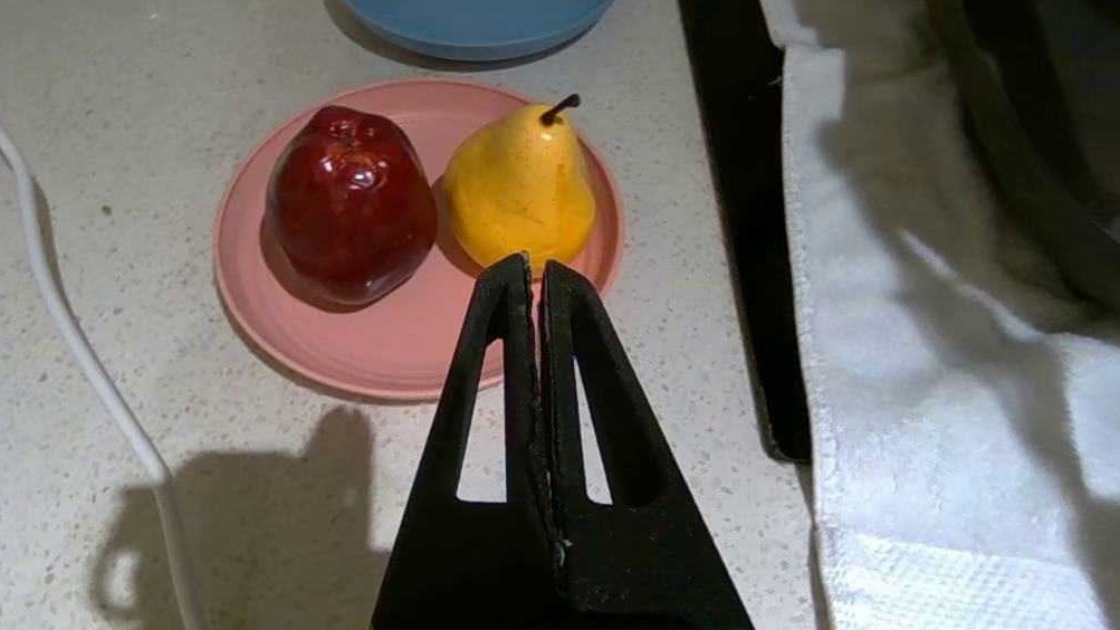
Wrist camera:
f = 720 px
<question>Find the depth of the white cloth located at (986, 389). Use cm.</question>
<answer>29.8cm.</answer>
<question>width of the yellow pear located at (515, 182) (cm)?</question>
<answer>5.8cm.</answer>
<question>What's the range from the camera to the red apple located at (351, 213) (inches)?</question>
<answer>10.4in.</answer>
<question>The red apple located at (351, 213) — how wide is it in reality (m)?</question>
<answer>0.062m.</answer>
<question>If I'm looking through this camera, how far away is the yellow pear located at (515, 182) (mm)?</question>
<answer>279mm.</answer>
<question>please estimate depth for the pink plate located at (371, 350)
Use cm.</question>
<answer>30.2cm.</answer>
